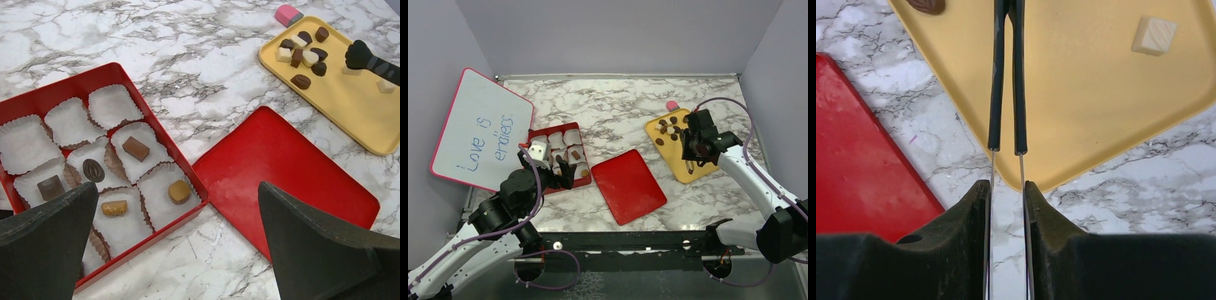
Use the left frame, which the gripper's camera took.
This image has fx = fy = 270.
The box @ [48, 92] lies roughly 311 mm from the fingertips.
